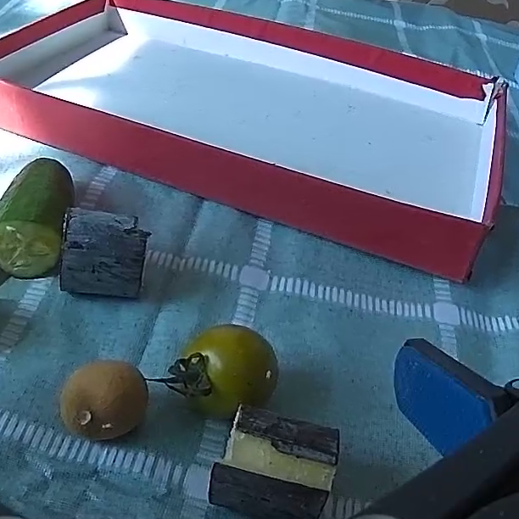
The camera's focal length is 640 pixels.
What does the brown round fruit at [104, 397] measure across?
Around 29 millimetres across.
checking depth order, the red box at [354, 144] or the brown round fruit at [104, 397] nearer the camera?
That would be the brown round fruit.
